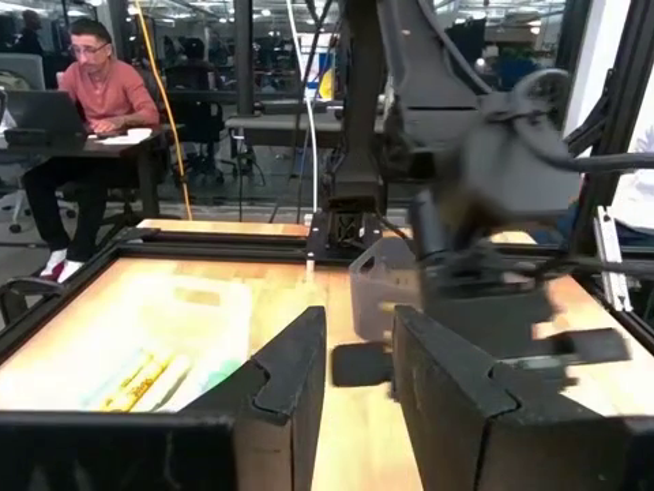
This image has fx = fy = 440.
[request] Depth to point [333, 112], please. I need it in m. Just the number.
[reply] 1.12
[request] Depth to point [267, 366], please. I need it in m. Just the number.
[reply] 0.07
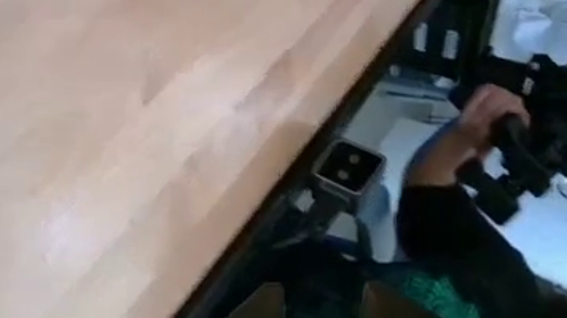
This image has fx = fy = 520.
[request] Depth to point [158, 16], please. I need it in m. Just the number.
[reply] 0.22
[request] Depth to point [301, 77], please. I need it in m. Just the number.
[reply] 0.36
